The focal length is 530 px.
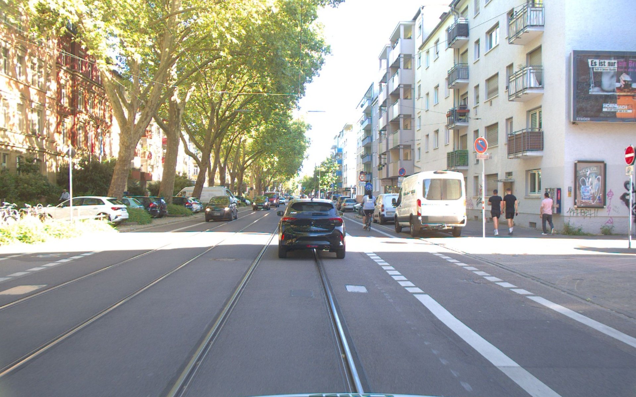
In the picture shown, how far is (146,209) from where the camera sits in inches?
1195

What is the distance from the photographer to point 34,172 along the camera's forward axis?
128 ft

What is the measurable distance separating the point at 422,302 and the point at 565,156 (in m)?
16.9

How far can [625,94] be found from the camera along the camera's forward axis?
22.0 meters

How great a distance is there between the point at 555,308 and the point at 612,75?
1764 cm

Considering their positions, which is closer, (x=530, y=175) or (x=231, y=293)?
(x=231, y=293)

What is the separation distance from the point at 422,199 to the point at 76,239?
1298cm

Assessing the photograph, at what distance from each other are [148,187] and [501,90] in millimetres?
57026

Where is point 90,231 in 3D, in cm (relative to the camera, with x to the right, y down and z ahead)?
(-915, 136, 2103)

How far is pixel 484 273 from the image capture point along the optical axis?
11233mm

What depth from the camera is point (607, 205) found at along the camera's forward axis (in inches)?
883

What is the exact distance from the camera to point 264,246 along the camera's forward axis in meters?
16.5

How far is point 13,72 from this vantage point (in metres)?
38.1

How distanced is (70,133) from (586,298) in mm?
49521

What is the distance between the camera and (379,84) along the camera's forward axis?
6419 centimetres

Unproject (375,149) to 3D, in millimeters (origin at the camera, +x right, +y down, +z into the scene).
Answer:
(7354, -6208, 75728)

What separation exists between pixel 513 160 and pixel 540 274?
1768cm

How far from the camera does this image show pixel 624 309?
800 centimetres

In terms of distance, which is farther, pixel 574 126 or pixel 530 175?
pixel 530 175

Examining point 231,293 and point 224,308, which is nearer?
point 224,308

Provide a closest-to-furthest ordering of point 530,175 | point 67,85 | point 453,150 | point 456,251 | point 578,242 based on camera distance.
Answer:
1. point 456,251
2. point 578,242
3. point 530,175
4. point 453,150
5. point 67,85

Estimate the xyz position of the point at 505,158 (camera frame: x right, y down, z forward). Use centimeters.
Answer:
(984, -188, 2887)

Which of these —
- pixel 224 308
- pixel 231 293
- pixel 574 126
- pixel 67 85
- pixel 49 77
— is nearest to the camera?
pixel 224 308
